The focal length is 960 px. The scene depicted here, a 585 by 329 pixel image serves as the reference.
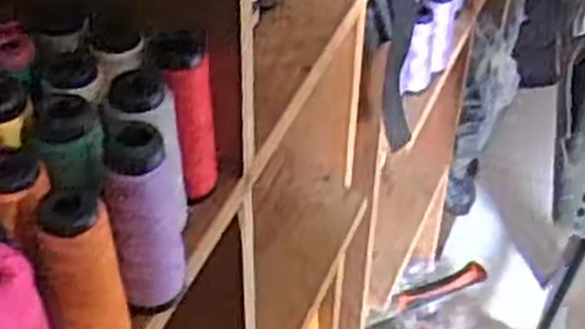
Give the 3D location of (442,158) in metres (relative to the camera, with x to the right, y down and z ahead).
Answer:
(0.239, -0.010, 1.545)

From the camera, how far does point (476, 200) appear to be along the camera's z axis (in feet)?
6.131

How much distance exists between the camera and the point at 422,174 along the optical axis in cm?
151.9

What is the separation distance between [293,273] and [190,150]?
1.494 ft

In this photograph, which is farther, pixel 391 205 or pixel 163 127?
pixel 391 205

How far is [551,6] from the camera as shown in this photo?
2.085 meters

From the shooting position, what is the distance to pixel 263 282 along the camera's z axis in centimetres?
103.1

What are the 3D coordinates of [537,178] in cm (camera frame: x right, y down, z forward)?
(47.2, 2.7, 188.3)

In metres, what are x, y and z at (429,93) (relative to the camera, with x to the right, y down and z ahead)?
(0.175, -0.091, 1.243)

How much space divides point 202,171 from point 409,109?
2.138 ft

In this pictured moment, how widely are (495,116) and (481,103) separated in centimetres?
6.0

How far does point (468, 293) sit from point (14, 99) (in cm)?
129.8

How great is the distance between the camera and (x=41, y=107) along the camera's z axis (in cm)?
51.4

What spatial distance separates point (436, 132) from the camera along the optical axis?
4.955 ft

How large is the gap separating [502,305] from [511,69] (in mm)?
430

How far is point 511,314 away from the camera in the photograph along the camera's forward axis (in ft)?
5.841

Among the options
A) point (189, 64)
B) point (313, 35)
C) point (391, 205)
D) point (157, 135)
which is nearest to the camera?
point (157, 135)

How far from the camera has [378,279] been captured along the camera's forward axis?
4.715 feet

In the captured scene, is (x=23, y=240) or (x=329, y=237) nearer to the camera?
(x=23, y=240)

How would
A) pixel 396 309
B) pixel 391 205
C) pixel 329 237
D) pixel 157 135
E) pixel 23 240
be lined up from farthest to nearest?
pixel 396 309 > pixel 391 205 > pixel 329 237 > pixel 157 135 > pixel 23 240

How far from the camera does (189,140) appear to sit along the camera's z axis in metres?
0.591

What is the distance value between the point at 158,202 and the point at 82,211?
0.053 meters

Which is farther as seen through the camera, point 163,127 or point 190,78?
point 190,78
